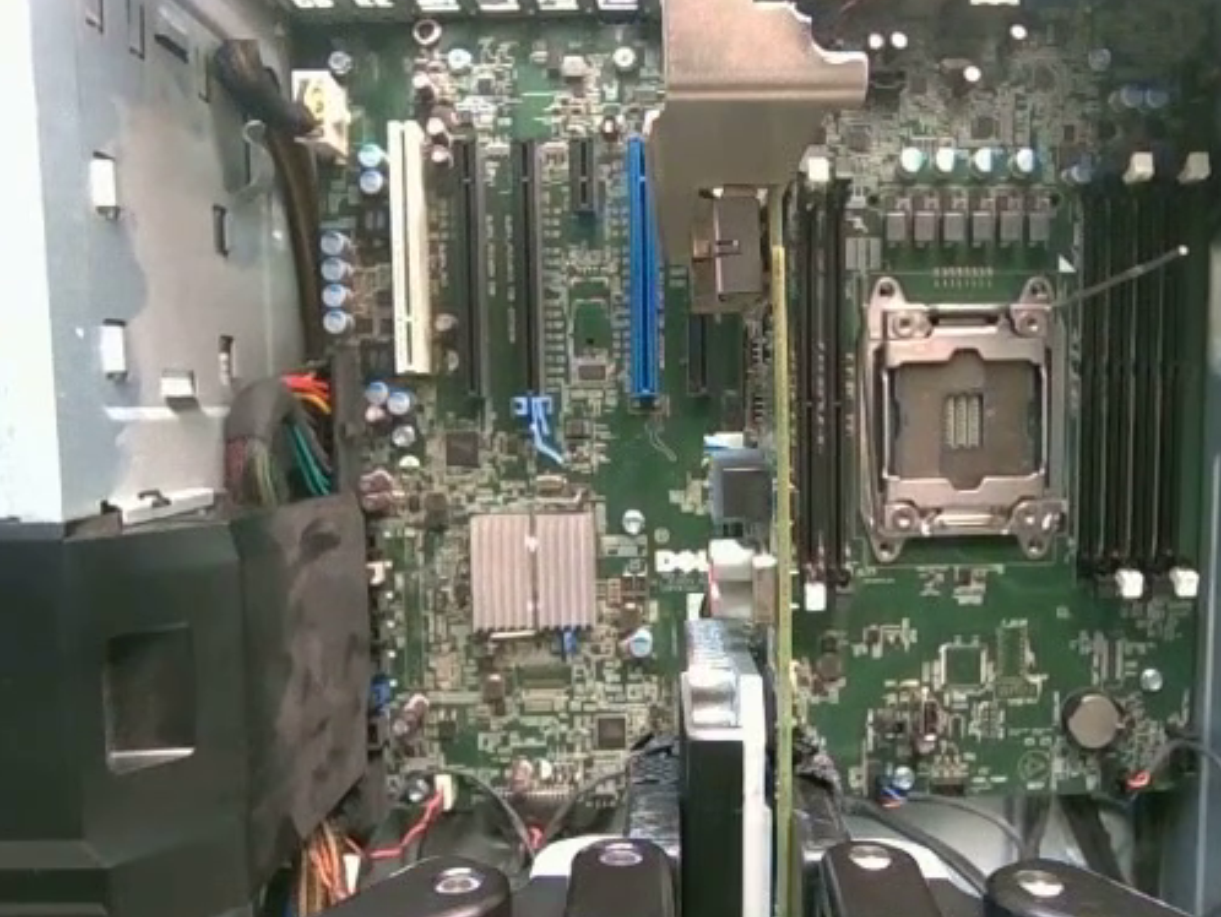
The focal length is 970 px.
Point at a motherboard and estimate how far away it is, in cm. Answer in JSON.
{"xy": [562, 425], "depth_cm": 35.1}
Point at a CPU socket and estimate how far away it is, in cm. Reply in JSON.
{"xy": [959, 378], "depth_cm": 35.1}
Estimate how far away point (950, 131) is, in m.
0.346
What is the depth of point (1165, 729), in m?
0.366
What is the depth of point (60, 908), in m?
0.219
